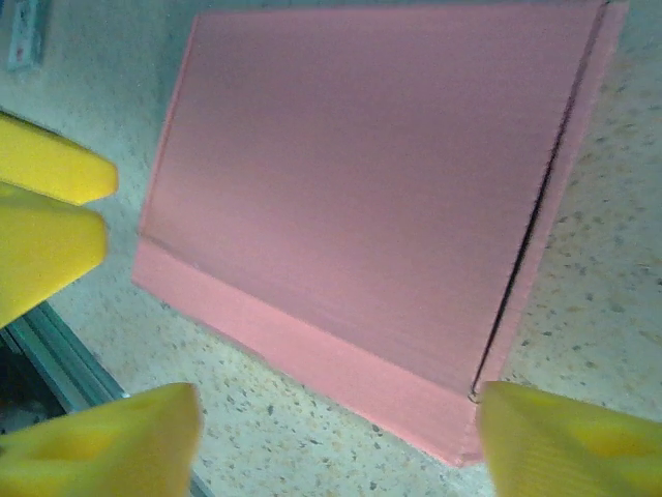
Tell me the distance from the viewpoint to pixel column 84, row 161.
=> 19.4 centimetres
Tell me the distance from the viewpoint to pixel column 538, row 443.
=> 6.8 centimetres
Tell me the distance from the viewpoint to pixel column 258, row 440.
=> 20.8 centimetres
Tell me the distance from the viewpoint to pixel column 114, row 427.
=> 7.0 centimetres
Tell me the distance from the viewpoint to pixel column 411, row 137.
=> 14.9 centimetres
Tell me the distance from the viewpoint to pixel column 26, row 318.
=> 34.3 centimetres
